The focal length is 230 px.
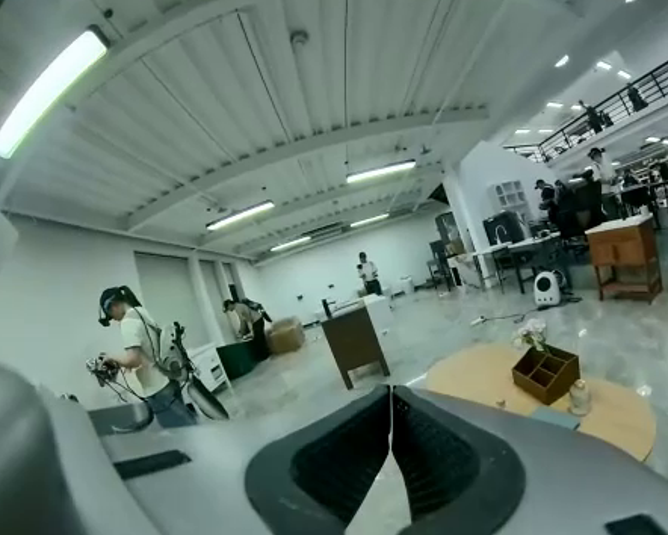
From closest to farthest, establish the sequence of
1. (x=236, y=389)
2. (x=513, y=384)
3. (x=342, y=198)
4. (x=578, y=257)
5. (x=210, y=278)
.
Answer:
1. (x=513, y=384)
2. (x=578, y=257)
3. (x=236, y=389)
4. (x=342, y=198)
5. (x=210, y=278)

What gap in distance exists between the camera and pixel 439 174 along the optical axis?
14.721 ft

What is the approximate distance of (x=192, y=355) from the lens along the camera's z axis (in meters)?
3.202

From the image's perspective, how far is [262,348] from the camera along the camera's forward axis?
4929 millimetres

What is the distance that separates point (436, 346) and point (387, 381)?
0.740 metres

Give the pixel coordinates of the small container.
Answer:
[578, 398]

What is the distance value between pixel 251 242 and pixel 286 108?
385.9cm

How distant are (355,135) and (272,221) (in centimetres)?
297.6

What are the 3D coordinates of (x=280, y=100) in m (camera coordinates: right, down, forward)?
(-0.601, -1.633, 2.035)

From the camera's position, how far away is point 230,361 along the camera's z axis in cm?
404.1

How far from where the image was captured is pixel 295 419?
1.968m

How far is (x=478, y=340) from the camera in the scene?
199.6 centimetres

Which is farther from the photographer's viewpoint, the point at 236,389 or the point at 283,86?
the point at 236,389

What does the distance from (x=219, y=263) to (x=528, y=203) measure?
762.9cm

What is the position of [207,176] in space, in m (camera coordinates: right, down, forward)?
(-1.676, -1.167, 2.837)

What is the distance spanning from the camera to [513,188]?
4021 millimetres

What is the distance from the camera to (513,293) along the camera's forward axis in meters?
2.839

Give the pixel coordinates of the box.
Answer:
[547, 371]

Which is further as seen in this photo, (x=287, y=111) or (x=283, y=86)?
(x=287, y=111)

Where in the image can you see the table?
(620, 423)
